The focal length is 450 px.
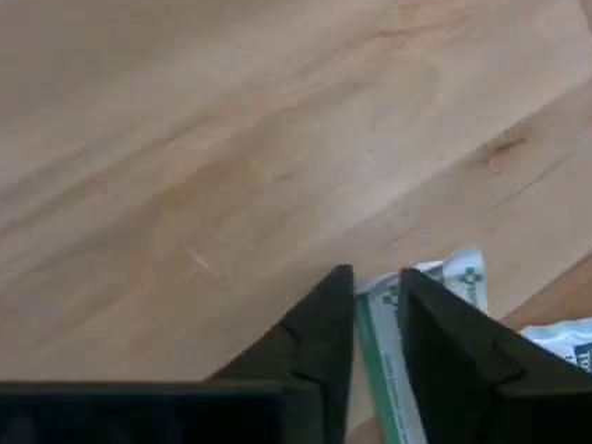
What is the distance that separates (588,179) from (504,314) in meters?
0.04

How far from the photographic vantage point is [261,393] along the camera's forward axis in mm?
35

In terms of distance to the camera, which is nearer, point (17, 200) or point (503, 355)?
point (503, 355)

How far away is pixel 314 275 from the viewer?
10.1cm

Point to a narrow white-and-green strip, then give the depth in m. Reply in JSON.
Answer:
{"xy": [376, 351], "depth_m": 0.102}

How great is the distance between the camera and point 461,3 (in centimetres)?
9.8

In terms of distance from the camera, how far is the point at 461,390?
64 millimetres

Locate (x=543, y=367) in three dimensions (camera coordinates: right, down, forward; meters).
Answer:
(0.034, 0.020, 0.059)

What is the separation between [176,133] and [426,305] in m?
0.06

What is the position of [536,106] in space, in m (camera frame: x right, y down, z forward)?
(0.058, -0.028, 0.104)

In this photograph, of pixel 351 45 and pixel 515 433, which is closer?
pixel 515 433

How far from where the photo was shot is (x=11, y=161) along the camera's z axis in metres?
0.09

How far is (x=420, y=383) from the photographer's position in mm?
83

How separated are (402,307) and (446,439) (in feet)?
0.09

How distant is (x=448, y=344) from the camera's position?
69 millimetres

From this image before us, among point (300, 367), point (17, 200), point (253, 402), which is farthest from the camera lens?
point (17, 200)

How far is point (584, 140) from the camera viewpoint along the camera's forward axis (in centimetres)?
10.7

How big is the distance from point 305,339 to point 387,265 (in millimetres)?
40
